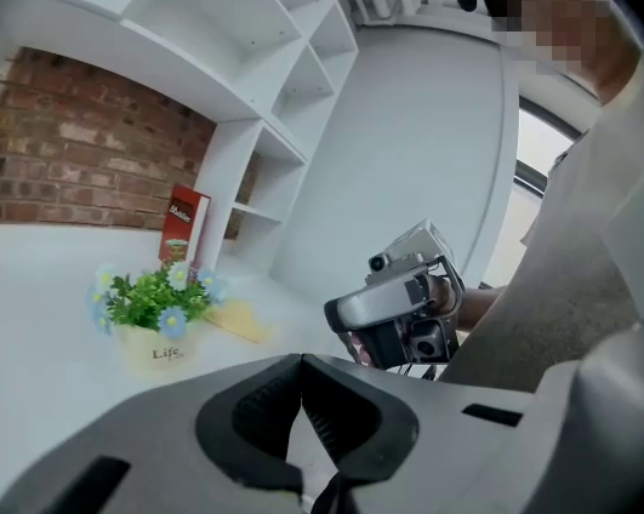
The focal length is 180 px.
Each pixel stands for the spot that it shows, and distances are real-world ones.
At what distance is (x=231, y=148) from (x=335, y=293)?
0.773 meters

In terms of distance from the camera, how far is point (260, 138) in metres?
0.532

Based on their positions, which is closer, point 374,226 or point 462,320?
point 462,320

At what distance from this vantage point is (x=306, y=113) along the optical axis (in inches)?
26.99

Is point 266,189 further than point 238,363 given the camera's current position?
Yes

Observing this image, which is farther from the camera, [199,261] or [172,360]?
[199,261]

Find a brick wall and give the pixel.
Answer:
[79,161]

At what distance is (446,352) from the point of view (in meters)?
0.152

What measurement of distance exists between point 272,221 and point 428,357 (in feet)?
2.278

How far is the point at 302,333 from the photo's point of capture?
48.1 cm

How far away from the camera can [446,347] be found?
15.3 cm

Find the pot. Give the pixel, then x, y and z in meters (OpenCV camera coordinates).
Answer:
(159, 347), at (-0.205, 0.116, 0.165)

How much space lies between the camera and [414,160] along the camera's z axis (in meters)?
0.804

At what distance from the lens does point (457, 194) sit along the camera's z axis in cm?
75.3

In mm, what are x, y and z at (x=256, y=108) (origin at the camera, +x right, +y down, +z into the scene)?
(-161, -395, 390)

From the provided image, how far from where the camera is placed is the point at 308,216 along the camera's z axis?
3.166ft

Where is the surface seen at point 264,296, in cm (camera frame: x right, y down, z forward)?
(-19.4, 13.6, 59.6)

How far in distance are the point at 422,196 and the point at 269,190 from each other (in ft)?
2.280

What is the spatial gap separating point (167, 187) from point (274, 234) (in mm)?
450
